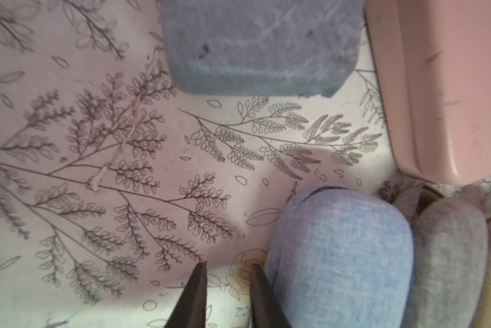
To center the pink case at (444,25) on the tool axis, the gripper moves 0.08 m to the right and 0.10 m up.
The pink case lies at roughly 0.08 m from the camera.
